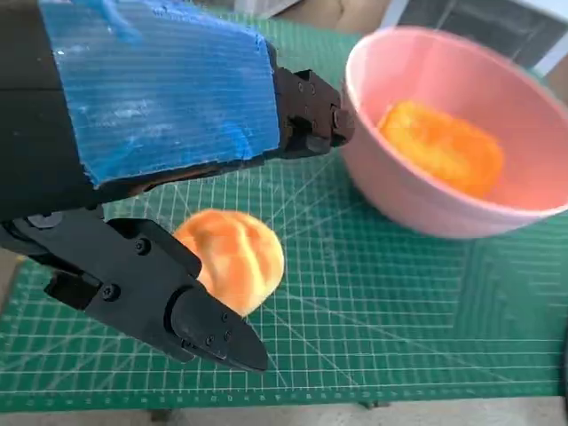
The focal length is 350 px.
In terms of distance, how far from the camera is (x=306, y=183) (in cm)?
30.0

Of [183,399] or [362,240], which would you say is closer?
[183,399]

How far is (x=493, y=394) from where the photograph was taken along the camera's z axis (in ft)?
0.771

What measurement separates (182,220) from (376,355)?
165mm

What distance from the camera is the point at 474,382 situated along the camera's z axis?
0.777 ft

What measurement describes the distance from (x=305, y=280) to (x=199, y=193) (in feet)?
0.347

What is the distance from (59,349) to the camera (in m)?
0.195

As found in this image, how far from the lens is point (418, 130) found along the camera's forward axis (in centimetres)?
27.5

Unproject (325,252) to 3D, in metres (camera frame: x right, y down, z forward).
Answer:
(0.032, 0.028, 0.266)

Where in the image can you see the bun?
(233, 259)

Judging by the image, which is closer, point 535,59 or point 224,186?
point 224,186

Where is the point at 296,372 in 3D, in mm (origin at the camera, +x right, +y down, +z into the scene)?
(9, 98, 216)

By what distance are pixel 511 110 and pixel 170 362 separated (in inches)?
13.29

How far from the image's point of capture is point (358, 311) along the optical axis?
0.809 ft

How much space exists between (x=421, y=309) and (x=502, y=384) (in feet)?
0.236

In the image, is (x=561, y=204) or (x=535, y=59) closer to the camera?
(x=561, y=204)

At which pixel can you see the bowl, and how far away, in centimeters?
(418, 201), 22.0 centimeters

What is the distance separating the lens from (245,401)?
20.1 centimetres

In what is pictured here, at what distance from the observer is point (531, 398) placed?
0.785 feet
